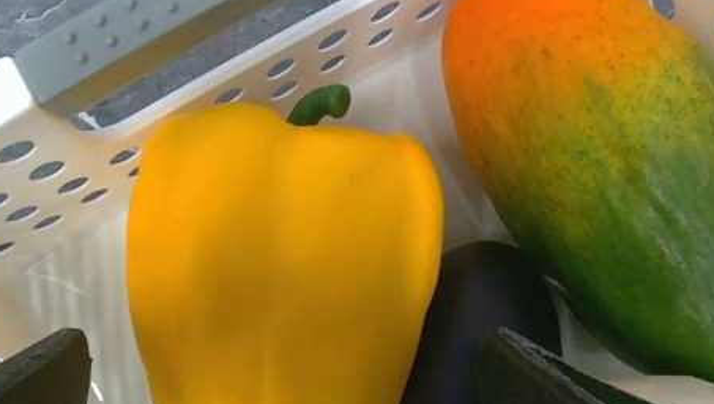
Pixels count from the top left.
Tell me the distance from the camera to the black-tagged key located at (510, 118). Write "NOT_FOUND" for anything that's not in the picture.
NOT_FOUND

The point at (21, 370) — depth?
approximately 4.2 in

Can you see a red-green mango? Answer yes or no.
yes

Give the pixel coordinates of a yellow pepper. Write "NOT_FOUND" for anything that's not in the picture.
(279, 280)

